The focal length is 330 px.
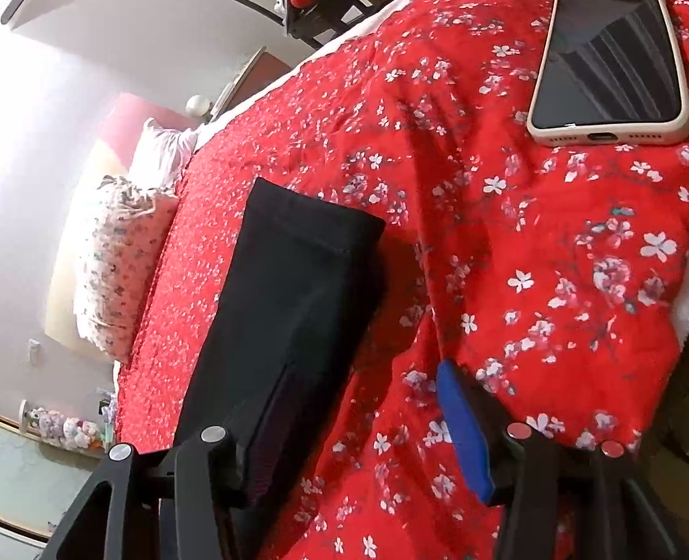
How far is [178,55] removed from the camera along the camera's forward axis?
141.0 centimetres

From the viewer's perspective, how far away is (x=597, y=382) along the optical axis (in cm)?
7.1

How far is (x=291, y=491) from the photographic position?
0.160m

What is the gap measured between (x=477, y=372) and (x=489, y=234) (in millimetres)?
54

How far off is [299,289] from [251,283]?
0.051 m

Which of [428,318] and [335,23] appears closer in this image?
[428,318]

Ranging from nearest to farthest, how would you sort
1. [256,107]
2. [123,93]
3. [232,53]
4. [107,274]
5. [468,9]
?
[468,9] < [256,107] < [107,274] < [123,93] < [232,53]

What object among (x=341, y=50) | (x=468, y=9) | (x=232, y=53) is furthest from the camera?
(x=232, y=53)

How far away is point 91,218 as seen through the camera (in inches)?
38.66

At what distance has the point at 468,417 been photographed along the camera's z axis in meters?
0.077

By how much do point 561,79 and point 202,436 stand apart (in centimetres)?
18.4

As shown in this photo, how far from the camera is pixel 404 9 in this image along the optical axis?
218 millimetres

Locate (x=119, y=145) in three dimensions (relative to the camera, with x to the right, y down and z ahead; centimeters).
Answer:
(-121.8, -72.0, 138.2)

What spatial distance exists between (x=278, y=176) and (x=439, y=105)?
0.214m

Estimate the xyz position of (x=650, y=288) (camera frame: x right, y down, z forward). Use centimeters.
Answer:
(8.5, 0.2, 6.3)

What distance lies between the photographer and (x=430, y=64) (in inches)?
6.38

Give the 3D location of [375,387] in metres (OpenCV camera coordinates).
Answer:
(0.013, 0.047, 0.141)

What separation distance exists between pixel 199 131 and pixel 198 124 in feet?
0.586

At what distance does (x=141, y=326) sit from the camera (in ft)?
3.283

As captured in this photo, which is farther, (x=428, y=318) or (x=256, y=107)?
(x=256, y=107)

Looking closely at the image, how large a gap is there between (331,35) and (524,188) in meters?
1.874

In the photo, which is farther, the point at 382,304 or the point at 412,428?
the point at 382,304

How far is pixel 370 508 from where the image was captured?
0.384 ft
